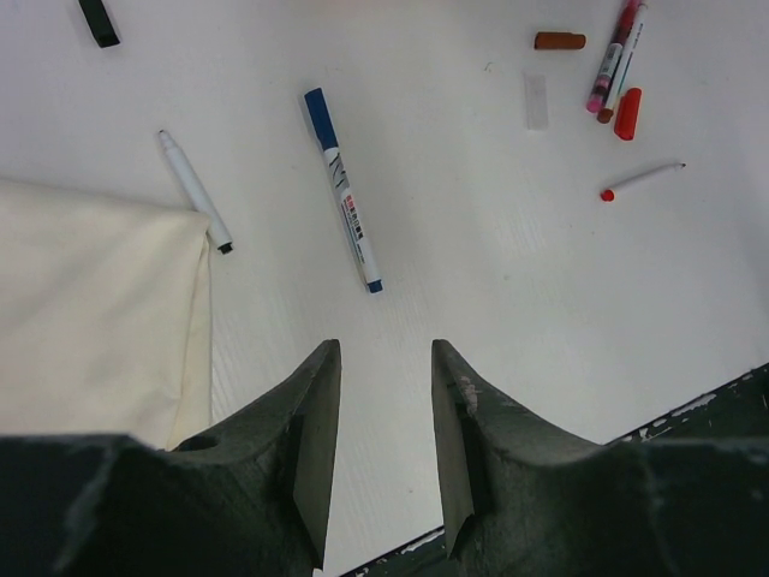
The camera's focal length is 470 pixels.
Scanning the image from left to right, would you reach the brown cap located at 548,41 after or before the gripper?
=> after
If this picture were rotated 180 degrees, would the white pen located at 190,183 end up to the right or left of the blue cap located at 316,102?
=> right
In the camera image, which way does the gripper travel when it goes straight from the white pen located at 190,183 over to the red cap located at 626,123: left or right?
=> right
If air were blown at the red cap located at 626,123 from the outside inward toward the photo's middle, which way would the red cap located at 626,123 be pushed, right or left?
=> left
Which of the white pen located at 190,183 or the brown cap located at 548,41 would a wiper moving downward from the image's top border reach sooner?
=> the brown cap
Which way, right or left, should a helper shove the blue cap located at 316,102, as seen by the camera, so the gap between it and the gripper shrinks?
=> right
